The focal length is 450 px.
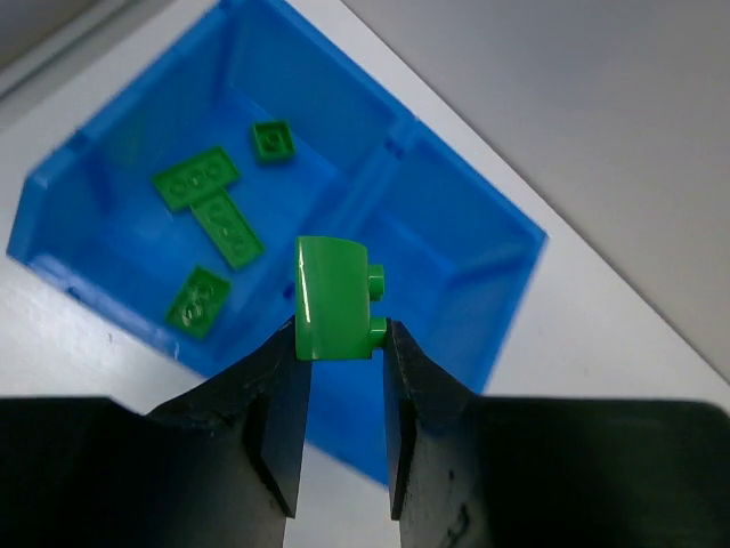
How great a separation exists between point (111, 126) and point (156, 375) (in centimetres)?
17.8

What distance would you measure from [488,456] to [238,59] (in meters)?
0.39

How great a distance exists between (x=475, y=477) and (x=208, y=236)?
1.157 feet

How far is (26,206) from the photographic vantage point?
23.8 cm

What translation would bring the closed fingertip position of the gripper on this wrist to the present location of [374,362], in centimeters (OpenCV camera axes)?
(1.5, 6.0, 25.7)

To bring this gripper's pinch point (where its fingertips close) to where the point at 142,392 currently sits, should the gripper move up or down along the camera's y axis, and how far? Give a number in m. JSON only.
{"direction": "down", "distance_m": 0.067}

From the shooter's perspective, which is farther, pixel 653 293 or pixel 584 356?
pixel 653 293

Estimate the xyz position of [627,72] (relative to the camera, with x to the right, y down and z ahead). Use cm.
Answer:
(22.9, -17.9, 38.6)

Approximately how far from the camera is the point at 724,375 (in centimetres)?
62.5

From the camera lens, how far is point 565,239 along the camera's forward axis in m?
0.55

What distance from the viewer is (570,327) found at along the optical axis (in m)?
0.53

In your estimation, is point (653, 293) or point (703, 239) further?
point (653, 293)

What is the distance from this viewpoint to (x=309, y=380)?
5.60 inches

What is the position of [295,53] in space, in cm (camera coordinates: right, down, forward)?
(-5.1, -16.8, 33.2)

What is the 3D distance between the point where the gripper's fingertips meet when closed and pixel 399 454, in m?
0.07

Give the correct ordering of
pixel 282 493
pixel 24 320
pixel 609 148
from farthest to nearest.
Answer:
1. pixel 609 148
2. pixel 24 320
3. pixel 282 493

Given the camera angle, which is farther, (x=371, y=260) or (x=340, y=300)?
(x=371, y=260)

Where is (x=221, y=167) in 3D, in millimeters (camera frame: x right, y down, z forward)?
(-119, -92, 370)

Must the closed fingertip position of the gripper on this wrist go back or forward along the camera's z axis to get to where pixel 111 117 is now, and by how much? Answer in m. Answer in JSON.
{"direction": "forward", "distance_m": 0.100}

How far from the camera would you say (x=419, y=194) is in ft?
1.29

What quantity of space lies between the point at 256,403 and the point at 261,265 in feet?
1.01

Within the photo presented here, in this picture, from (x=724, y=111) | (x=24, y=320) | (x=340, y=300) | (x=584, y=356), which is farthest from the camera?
(x=584, y=356)

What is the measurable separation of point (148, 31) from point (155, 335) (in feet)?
0.90

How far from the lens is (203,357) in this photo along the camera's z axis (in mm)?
294

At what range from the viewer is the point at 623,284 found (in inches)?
22.84

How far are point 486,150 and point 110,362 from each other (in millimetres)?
438

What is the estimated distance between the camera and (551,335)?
0.51 m
